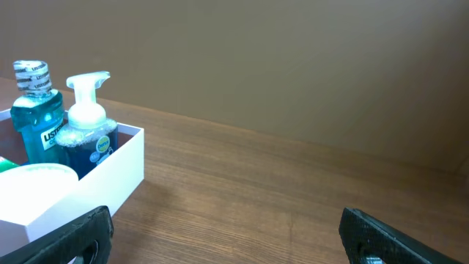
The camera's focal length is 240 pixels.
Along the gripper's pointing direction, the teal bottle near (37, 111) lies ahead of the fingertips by 18.8 cm.
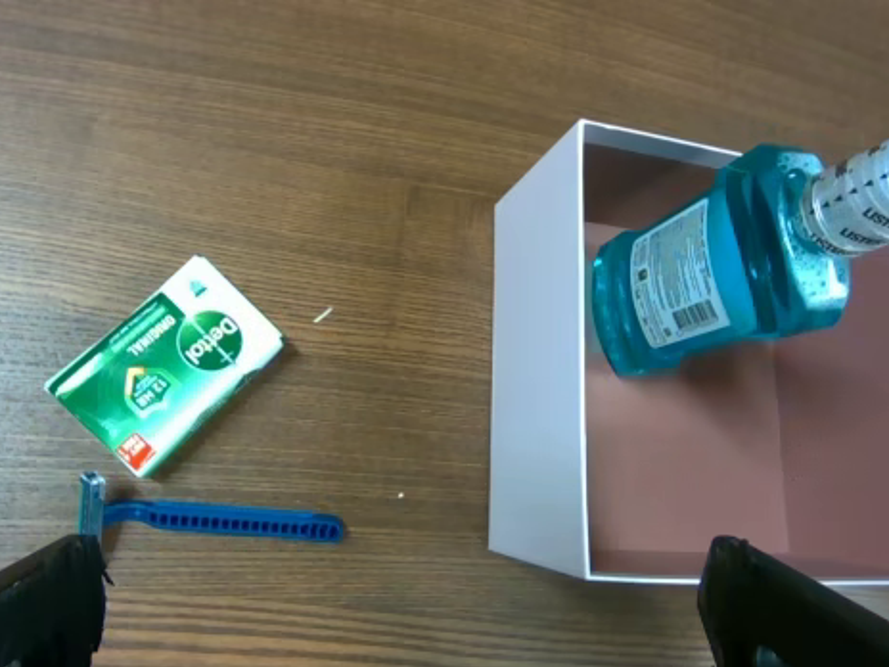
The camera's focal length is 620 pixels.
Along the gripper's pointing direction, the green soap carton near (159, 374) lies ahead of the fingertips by 16.2 cm.
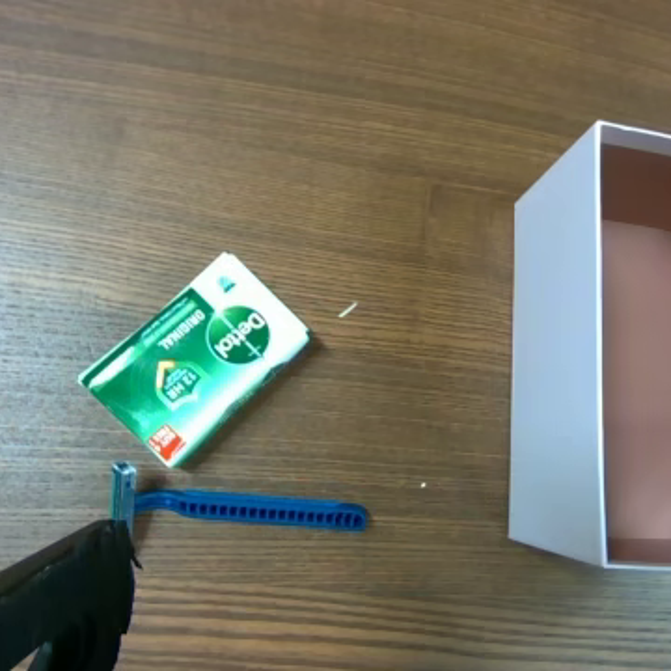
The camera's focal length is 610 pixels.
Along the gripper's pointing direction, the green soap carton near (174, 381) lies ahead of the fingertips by 15.7 cm.
